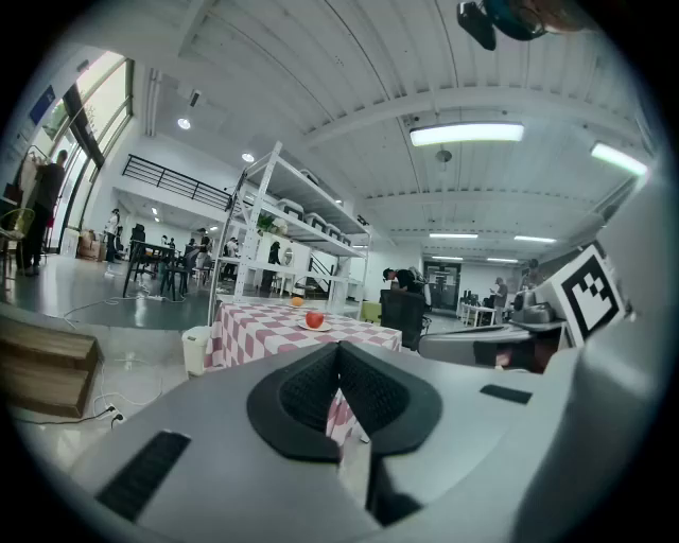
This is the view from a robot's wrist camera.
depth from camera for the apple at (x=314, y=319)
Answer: 65 cm
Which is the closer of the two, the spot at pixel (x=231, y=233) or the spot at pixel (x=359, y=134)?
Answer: the spot at pixel (x=359, y=134)
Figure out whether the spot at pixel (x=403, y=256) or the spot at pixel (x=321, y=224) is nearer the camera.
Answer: the spot at pixel (x=321, y=224)
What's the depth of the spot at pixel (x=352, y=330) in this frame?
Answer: 72 cm
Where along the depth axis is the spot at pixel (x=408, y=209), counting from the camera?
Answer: 357 cm
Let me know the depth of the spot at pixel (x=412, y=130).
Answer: 124 cm
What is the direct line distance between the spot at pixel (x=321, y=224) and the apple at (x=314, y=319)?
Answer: 135 cm
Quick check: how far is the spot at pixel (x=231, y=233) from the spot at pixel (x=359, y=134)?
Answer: 573 cm
